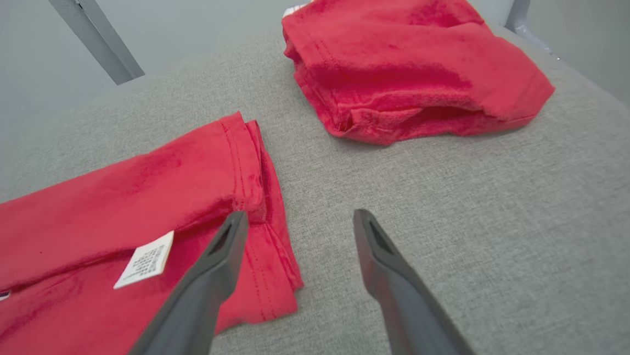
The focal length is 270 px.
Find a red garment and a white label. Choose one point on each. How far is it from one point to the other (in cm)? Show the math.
Red garment: at (408, 73), depth ≈ 17.2 cm
White label: at (147, 262), depth ≈ 14.1 cm
Gap across the image ≈ 18.9 cm
Depth gap = 17.2 − 14.1 = 3.1 cm
Straight-line distance = √(gap across the image² + depth gap²) = √(18.9² + 3.1²) = 19.2 cm
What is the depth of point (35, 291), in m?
0.16
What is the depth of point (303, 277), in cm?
15.1
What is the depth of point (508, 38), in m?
0.24
